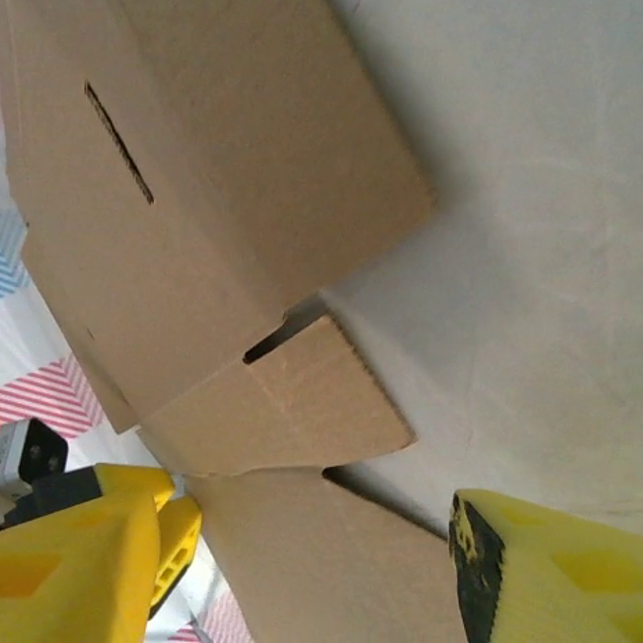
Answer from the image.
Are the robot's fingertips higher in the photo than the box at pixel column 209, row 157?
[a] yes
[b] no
[b] no
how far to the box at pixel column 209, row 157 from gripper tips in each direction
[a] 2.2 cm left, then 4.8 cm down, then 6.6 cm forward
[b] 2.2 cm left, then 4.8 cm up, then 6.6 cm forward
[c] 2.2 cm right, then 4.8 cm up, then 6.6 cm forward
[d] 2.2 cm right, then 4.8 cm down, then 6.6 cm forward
[b] 2.2 cm left, then 4.8 cm up, then 6.6 cm forward
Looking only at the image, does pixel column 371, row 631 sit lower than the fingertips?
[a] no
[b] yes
[b] yes
